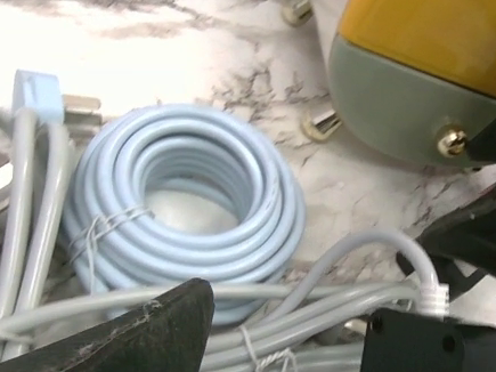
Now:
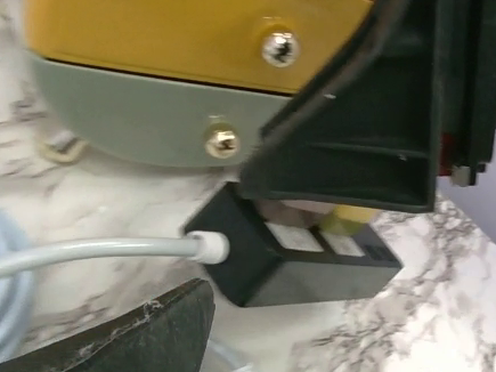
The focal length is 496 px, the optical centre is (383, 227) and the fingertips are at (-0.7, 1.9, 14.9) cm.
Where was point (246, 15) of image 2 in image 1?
out of view
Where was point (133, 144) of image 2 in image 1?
[381, 131]
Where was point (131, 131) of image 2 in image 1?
[384, 119]
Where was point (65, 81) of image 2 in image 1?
[355, 65]
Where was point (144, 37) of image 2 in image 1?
[428, 34]
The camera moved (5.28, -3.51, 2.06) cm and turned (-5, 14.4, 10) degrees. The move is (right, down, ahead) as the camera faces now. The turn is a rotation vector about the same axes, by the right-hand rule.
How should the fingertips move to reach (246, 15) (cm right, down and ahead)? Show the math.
In image 1: out of view, so can't triangulate
Estimated depth ~ 25.9 cm
Right of the camera = (x - centre x) * depth / focal length = (246 - 383) * 25.9 / 496 = -7.2 cm
Down from the camera = (y - centre y) * depth / focal length = (15 - 227) * 25.9 / 496 = -11.1 cm
From the fingertips = (right, down, depth) - fingertips = (-7.2, -11.1, 25.9) - (-0.7, 1.9, 14.9) = (-6.5, -13.0, 11.0) cm
Would closing now pinch that exact spot? no
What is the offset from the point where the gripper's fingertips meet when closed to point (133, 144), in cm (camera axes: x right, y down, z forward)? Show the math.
In image 1: (381, 131)
Lens distortion: small
Corrected for the turn = (381, 131) rotated by (5, -14.4, -10) degrees = (231, 94)
Disparity in x = 231 - 133 = 98 px
Pixels from centre = 231 - 383 = -152 px
Depth = (focal length * move right - pixels from centre * move ahead) / disparity = (496 * 5.28 - (-152) * 2.06) / 98 = (2618.88 - (-313.12)) / 98 = 2932 / 98 = 29.9 cm
Right of the camera = (x - centre x) * depth / focal length = (133 - 383) * 29.9 / 496 = -15.1 cm
Down from the camera = (y - centre y) * depth / focal length = (144 - 227) * 29.9 / 496 = -5.0 cm
From the fingertips = (right, down, depth) - fingertips = (-15.1, -5.0, 29.9) - (-0.7, 1.9, 14.9) = (-14.4, -6.9, 15.0) cm
Would closing now pinch that exact spot? no
